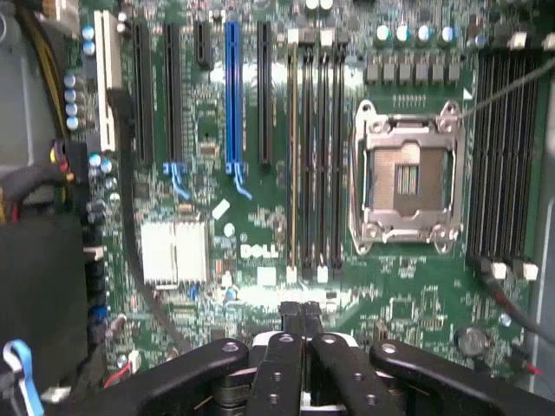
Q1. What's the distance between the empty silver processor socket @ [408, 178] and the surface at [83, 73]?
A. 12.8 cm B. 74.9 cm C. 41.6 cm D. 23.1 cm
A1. D

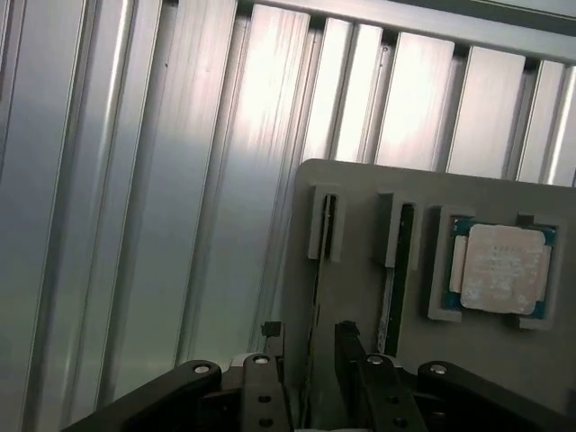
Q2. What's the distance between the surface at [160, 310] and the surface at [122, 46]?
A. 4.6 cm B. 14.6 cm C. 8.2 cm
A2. B

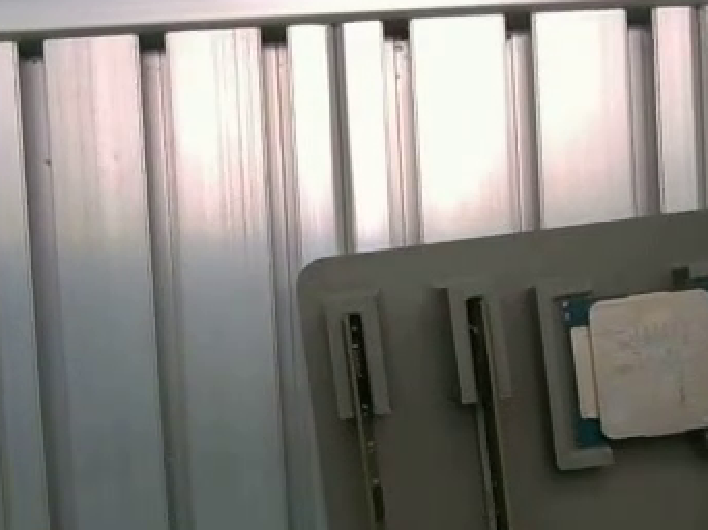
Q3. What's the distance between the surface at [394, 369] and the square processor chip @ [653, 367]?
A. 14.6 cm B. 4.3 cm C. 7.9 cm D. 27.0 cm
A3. C

